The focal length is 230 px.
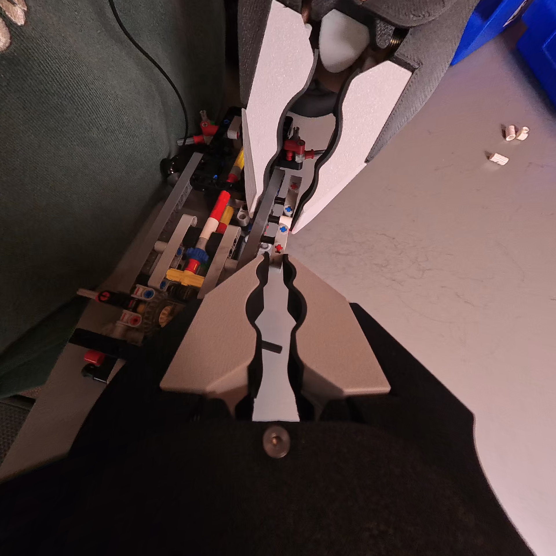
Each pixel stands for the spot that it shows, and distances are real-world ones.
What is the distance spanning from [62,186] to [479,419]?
32.4cm

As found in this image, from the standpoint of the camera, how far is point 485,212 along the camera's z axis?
9.80 inches

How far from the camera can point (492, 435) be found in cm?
18.3

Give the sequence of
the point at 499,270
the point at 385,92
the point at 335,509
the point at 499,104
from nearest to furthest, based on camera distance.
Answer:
the point at 335,509, the point at 385,92, the point at 499,270, the point at 499,104

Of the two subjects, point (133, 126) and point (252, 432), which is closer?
point (252, 432)

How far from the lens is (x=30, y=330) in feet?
0.49

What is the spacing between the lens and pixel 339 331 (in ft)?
0.27

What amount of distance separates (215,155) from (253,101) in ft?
0.24

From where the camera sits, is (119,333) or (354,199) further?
(354,199)

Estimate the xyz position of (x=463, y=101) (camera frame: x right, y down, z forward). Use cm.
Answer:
(23.8, -22.6, 29.9)

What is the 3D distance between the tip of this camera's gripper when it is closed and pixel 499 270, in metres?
0.23

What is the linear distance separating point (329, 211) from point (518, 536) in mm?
219

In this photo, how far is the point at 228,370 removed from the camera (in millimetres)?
68

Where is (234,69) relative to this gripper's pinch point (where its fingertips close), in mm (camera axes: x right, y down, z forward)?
(-51, -230, 121)

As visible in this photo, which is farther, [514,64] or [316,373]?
[514,64]

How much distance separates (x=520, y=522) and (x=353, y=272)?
0.21m

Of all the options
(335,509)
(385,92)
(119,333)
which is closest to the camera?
(335,509)

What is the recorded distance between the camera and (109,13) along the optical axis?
0.12m

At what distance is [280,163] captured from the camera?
0.647ft

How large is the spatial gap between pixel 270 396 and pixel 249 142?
0.17 metres

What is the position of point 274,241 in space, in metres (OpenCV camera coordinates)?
(-0.002, -0.024, 0.150)

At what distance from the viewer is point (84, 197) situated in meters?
0.14

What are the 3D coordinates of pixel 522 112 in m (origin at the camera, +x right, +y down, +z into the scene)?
(0.320, -0.216, 0.305)

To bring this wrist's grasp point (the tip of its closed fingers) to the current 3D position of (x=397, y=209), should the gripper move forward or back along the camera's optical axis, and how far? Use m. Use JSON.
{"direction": "forward", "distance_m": 0.086}

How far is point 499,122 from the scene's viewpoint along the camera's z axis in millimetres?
294

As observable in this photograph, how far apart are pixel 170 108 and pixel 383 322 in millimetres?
236

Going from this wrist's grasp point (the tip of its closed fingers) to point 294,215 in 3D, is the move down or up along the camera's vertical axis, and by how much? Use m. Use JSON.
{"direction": "up", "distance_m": 0.029}
